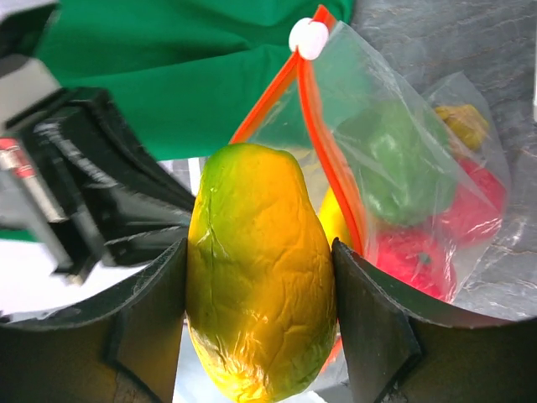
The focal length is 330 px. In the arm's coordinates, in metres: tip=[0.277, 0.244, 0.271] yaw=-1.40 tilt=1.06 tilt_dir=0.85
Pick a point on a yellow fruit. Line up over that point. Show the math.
Yellow fruit: pixel (262, 287)
Spot straight below the gripper: (459, 201)
Offset right in the image ≈ 0.025 m (as if seen from straight overhead; perspective puts the point's pixel left of the landing spot)
Offset up in the image ≈ -0.005 m
Image right, in the arm's axes = (cos(yaw), sin(yaw)) = (cos(-1.40), sin(-1.40)) = (0.170, -0.985)
Image up, in the arm's axes = (-sin(yaw), cos(yaw)) = (0.985, 0.170)
Move = offset right × image right + offset up × image up = 0.025 × (0.170, -0.985) + (-0.005) × (0.985, 0.170) = (-0.001, -0.025) m
Target = tip + move = (0.277, 0.244) + (-0.001, -0.025) = (0.276, 0.219) m
Distance to move = √((-0.001)² + (-0.025)²) = 0.025 m
Lined up to begin with (within 0.02 m)? 0.025 ≥ 0.02, so no
